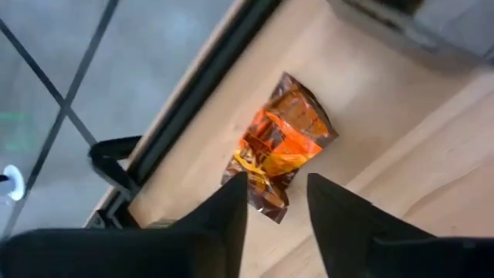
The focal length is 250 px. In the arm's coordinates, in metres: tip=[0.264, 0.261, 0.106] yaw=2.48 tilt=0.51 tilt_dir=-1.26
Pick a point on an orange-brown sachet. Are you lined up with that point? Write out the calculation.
Orange-brown sachet: at (282, 147)
Going straight down, the gripper lands at: (318, 154)
Gap right in the image ≈ -0.020 m
Gap up in the image ≈ 0.009 m
Image right, in the arm's axes = (cos(yaw), sin(yaw)) = (cos(2.48), sin(2.48)) = (-0.789, 0.614)
Image up, in the arm's axes = (-sin(yaw), cos(yaw)) = (-0.614, -0.789)
Move = gap right * image right + gap up * image up = -0.020 * (-0.789, 0.614) + 0.009 * (-0.614, -0.789) = (0.010, -0.019) m
Goal = tip + move = (0.264, 0.261) + (0.010, -0.019) = (0.274, 0.242) m
Length of the move = sqrt(0.010^2 + (-0.019)^2) = 0.021 m
Lined up (within 0.02 m)? 0.021 >= 0.02, so no
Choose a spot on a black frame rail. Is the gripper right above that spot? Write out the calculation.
Black frame rail: at (194, 93)
Going straight down, the gripper lands at: (318, 154)
Gap right in the image ≈ -0.116 m
Gap up in the image ≈ 0.057 m
Image right, in the arm's axes = (cos(yaw), sin(yaw)) = (cos(2.48), sin(2.48)) = (-0.789, 0.614)
Image up, in the arm's axes = (-sin(yaw), cos(yaw)) = (-0.614, -0.789)
Move = gap right * image right + gap up * image up = -0.116 * (-0.789, 0.614) + 0.057 * (-0.614, -0.789) = (0.057, -0.116) m
Goal = tip + move = (0.264, 0.261) + (0.057, -0.116) = (0.321, 0.145) m
Length of the move = sqrt(0.057^2 + (-0.116)^2) = 0.129 m
Lined up (within 0.02 m)? 0.129 >= 0.02, so no
